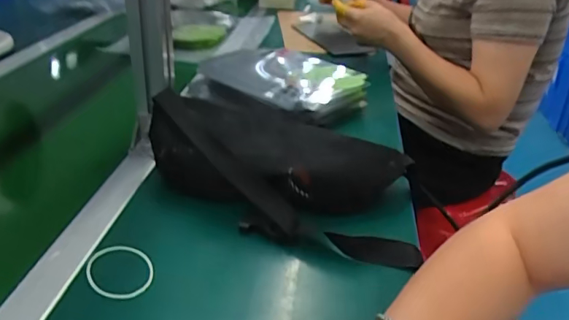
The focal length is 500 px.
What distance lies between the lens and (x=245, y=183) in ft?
1.578

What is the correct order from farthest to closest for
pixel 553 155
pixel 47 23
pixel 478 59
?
pixel 553 155 → pixel 47 23 → pixel 478 59

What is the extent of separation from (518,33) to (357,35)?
25.5cm

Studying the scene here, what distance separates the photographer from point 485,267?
368 mm

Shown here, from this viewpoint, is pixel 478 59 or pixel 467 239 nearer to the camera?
pixel 467 239

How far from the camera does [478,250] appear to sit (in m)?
0.379

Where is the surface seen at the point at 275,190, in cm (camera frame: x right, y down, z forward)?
(-0.9, 2.9, 48.3)

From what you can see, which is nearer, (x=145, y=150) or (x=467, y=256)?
(x=467, y=256)

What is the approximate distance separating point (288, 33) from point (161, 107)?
0.601 m

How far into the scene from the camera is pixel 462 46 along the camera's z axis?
0.889 meters

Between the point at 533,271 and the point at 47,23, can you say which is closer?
the point at 533,271

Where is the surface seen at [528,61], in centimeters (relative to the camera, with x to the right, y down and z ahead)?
(40.6, -16.3, 83.0)

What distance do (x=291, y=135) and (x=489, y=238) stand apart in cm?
22.4

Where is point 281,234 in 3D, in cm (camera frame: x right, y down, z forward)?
(-0.3, 7.1, 47.7)

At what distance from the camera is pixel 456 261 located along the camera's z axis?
37.9 cm

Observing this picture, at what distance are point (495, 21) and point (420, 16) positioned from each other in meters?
0.170

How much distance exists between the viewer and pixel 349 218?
51.8 centimetres

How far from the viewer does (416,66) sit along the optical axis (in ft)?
3.012

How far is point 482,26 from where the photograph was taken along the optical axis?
809 millimetres

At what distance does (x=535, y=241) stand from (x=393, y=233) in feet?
0.616

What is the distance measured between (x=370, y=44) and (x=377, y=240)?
53.0cm

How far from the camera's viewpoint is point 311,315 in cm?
40.0

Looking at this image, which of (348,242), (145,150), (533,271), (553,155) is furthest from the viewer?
(553,155)
